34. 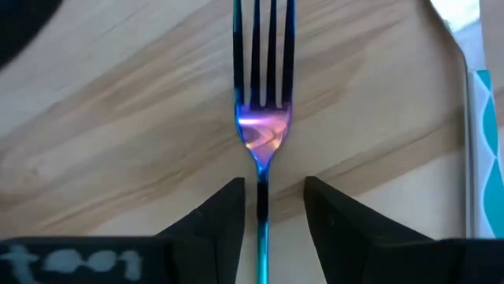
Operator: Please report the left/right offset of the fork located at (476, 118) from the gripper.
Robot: right 7.6 centimetres
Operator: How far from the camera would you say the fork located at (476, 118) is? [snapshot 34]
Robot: 9.7 centimetres
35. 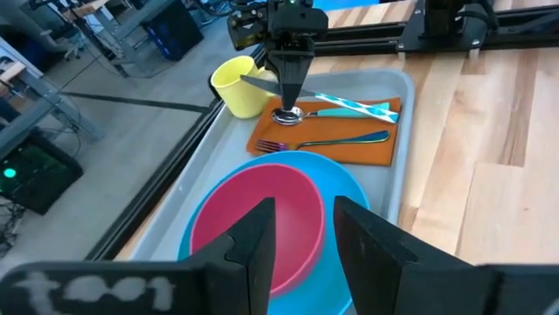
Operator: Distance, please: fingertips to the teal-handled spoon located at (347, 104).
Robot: 35.5 centimetres
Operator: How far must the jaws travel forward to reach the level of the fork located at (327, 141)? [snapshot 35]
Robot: 31.3 centimetres
